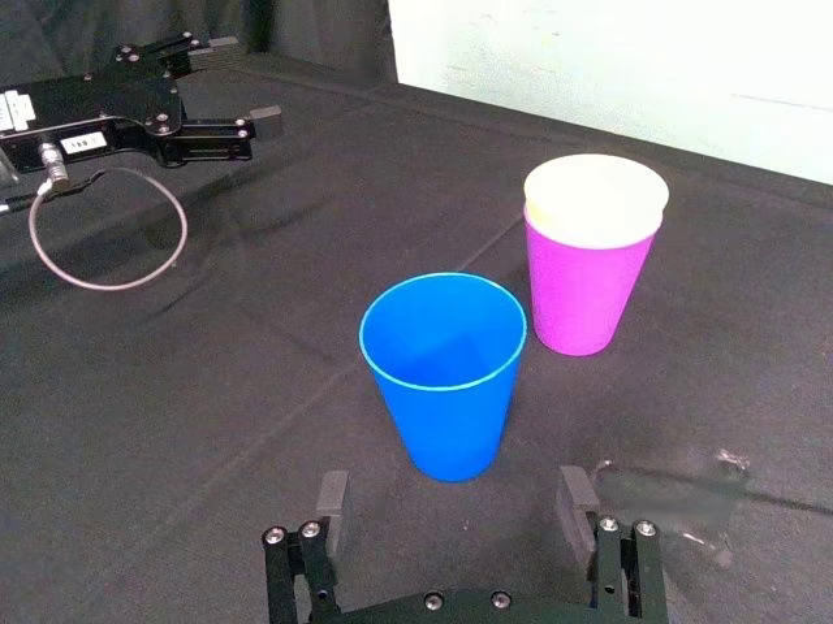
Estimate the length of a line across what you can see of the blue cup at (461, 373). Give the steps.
True size ≈ 8.8 cm
Opposite edges: (417, 276), (497, 452)
Apparent size = √((497 − 417)² + (452 − 276)²) = 193 px
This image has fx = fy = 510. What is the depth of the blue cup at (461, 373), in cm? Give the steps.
Depth = focal length × true size / apparent size = 510 × 8.8 / 193 = 23.3 cm
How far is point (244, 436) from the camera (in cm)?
26.8
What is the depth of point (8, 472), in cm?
26.4
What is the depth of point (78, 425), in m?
0.282
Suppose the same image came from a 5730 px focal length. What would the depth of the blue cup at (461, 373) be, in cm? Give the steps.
Depth = focal length × true size / apparent size = 5730 × 8.8 / 193 = 261.3 cm
